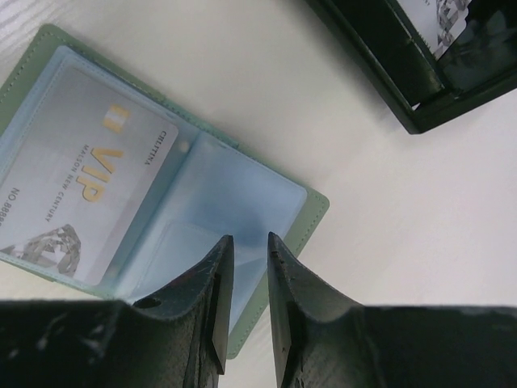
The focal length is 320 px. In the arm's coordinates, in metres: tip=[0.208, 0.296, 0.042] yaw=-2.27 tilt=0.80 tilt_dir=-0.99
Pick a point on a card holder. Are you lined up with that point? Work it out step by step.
Card holder: pixel (211, 190)
Going straight down, the gripper lands at: (241, 231)
Error right in the image ≈ -0.016 m
Error up in the image ≈ 0.022 m
Image right, in the arm's axes = (cos(yaw), sin(yaw)) = (cos(-2.27), sin(-2.27)) = (-0.644, -0.765)
Image up, in the arm's axes = (-sin(yaw), cos(yaw)) = (0.765, -0.644)
Move = error right × image right + error up × image up = -0.016 × (-0.644, -0.765) + 0.022 × (0.765, -0.644) = (0.027, -0.002) m
New position = tip + move = (0.208, 0.296) + (0.027, -0.002) = (0.235, 0.294) m
Length of the move = √(0.027² + (-0.002)²) = 0.027 m
Lined up (within 0.02 m)? 0.027 ≥ 0.02, so no
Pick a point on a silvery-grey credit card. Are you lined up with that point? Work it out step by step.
Silvery-grey credit card: pixel (95, 141)
Going straight down, the gripper lands at: (241, 231)
Error right in the image ≈ -0.068 m
Error up in the image ≈ 0.045 m
Image right, in the arm's axes = (cos(yaw), sin(yaw)) = (cos(-2.27), sin(-2.27)) = (-0.644, -0.765)
Image up, in the arm's axes = (-sin(yaw), cos(yaw)) = (0.765, -0.644)
Move = error right × image right + error up × image up = -0.068 × (-0.644, -0.765) + 0.045 × (0.765, -0.644) = (0.078, 0.023) m
New position = tip + move = (0.208, 0.296) + (0.078, 0.023) = (0.286, 0.319) m
Length of the move = √(0.078² + 0.023²) = 0.081 m
Lined up (within 0.02 m)? 0.081 ≥ 0.02, so no
